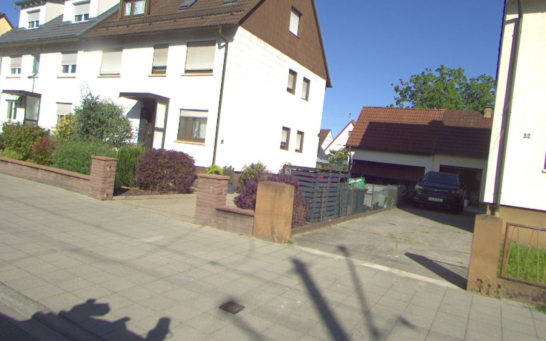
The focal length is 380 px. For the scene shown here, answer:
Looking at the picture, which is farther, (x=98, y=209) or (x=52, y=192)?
(x=52, y=192)

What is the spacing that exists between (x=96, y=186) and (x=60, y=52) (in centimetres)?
1497

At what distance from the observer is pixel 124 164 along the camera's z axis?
11.0 metres

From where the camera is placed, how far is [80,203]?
821 centimetres

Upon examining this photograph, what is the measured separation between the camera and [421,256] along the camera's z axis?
6.83 metres

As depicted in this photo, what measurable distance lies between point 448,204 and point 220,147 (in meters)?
9.17

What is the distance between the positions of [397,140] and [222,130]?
13.7 meters

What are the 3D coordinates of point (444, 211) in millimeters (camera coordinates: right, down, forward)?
(7469, 1698, 16684)

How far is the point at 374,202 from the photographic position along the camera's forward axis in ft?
39.7

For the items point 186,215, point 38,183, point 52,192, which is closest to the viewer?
point 186,215

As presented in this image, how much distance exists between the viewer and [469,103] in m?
40.1

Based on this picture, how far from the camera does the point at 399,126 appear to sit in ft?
82.2

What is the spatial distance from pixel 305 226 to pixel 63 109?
57.8 ft

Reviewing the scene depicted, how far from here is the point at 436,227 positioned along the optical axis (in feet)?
36.3

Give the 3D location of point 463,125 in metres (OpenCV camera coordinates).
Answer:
(11.70, -2.69, 23.62)

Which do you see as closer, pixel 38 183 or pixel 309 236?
pixel 309 236

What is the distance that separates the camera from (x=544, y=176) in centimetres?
956

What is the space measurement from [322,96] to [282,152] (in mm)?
5309

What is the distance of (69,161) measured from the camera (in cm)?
1071

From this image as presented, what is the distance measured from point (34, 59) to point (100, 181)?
693 inches

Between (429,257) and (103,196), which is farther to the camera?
(103,196)

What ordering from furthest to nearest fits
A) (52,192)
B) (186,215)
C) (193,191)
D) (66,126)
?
(66,126), (193,191), (52,192), (186,215)

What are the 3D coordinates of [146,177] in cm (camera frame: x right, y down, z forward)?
(-359, 19, 1076)
